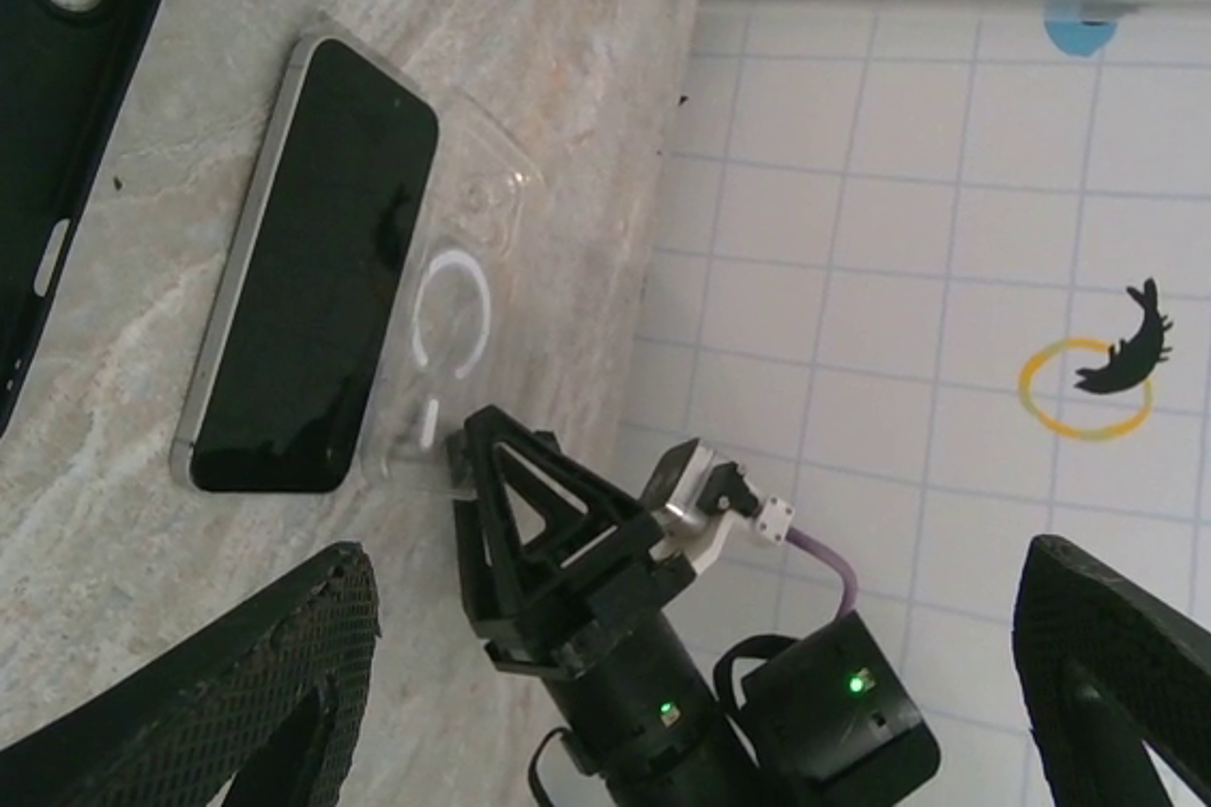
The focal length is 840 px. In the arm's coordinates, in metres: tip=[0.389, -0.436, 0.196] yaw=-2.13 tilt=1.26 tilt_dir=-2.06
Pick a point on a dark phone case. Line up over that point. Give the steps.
Dark phone case: at (69, 65)
Spot straight below the gripper: left of the picture
Gap right in the picture ≈ 0.076 m
Gap up in the picture ≈ 0.042 m
Picture right, in the arm's axes = (cos(yaw), sin(yaw)) = (cos(-2.13), sin(-2.13)) = (-0.531, -0.848)
Picture up, in the arm's axes = (-sin(yaw), cos(yaw)) = (0.848, -0.531)
Move = gap right × picture right + gap up × picture up = 0.076 × (-0.531, -0.848) + 0.042 × (0.848, -0.531) = (-0.005, -0.087) m
Target = tip + move = (0.389, -0.436) + (-0.005, -0.087) = (0.384, -0.523) m
Length of the move = √((-0.005)² + (-0.087)²) = 0.087 m
Already lined up (within 0.02 m)? 0.087 ≥ 0.02, so no
